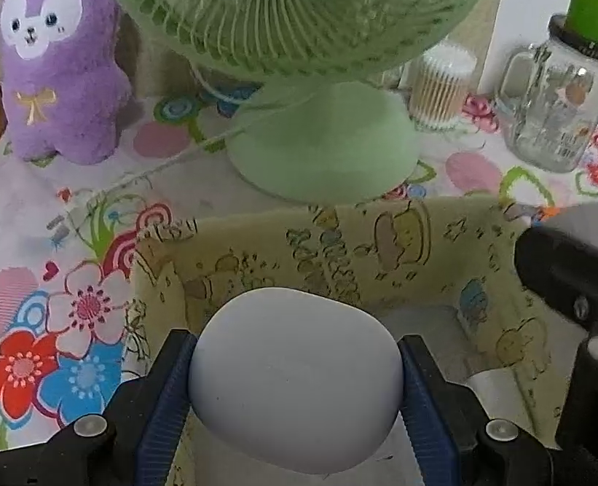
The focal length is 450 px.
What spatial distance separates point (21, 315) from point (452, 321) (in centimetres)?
30.4

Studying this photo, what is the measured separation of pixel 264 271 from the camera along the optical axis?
9.24 inches

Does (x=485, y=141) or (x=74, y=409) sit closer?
(x=74, y=409)

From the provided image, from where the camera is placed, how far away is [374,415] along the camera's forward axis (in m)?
0.102

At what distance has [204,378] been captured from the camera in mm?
106

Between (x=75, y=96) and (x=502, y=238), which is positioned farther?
(x=75, y=96)

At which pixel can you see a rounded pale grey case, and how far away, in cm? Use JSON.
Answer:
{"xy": [292, 382], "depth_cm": 10.5}

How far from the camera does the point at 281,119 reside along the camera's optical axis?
38.5 centimetres

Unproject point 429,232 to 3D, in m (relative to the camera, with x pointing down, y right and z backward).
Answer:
(-0.005, 0.070, -0.234)

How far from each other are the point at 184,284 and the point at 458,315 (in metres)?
0.172

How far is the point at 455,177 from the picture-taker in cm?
38.4

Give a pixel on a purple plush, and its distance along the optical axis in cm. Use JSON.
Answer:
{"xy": [61, 43], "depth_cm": 31.1}

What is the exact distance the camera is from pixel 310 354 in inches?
4.27

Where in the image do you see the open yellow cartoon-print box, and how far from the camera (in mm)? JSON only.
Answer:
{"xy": [323, 237], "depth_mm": 224}

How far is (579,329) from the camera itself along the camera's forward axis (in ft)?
0.561

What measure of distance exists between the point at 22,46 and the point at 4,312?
0.741 feet

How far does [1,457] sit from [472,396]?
9.9 centimetres

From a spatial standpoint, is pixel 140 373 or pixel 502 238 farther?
pixel 502 238

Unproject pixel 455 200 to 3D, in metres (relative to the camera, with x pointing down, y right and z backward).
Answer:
(-0.022, 0.083, -0.226)

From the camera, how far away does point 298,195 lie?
0.358 metres
